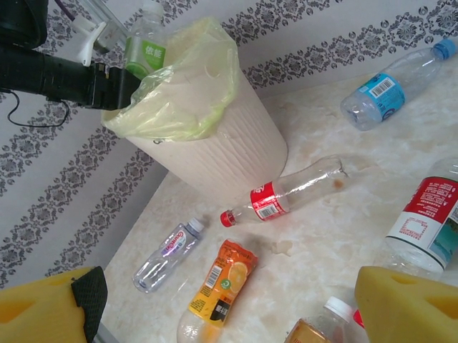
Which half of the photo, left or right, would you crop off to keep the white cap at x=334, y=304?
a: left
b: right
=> a
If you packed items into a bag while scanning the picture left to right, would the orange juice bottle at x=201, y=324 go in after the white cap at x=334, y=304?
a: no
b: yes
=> a
